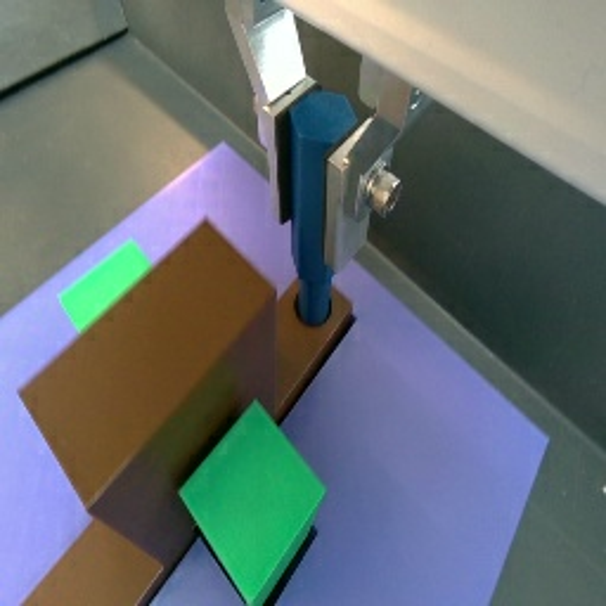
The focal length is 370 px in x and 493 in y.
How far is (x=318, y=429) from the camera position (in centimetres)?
16.9

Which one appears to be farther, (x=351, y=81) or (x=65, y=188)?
(x=65, y=188)

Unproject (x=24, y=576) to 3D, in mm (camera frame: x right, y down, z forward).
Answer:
(-102, 77, 138)

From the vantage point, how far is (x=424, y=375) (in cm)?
18.4

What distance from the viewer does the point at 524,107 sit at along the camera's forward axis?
0.207 feet

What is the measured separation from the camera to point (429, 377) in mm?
184

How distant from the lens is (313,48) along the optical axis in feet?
0.853

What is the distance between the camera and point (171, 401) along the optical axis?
89mm

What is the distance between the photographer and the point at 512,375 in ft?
0.815

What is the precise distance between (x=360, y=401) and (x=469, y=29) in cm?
13.2

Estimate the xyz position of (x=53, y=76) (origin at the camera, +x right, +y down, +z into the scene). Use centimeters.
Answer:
(-23.7, -16.5, 35.6)

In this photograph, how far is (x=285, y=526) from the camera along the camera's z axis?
101mm

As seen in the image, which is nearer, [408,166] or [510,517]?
[510,517]

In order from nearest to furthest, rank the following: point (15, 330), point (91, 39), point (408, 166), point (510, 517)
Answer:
point (510, 517) → point (15, 330) → point (408, 166) → point (91, 39)

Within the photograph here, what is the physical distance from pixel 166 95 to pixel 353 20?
0.324 metres

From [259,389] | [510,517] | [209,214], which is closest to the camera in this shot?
[259,389]

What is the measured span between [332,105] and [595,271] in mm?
177

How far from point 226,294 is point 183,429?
0.096 feet

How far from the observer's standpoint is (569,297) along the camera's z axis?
21.5cm

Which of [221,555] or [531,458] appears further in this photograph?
[531,458]

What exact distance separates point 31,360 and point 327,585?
0.155 meters

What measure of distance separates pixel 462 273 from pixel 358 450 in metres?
0.137

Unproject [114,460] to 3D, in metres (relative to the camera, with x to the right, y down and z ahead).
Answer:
(-0.040, 0.026, 0.081)
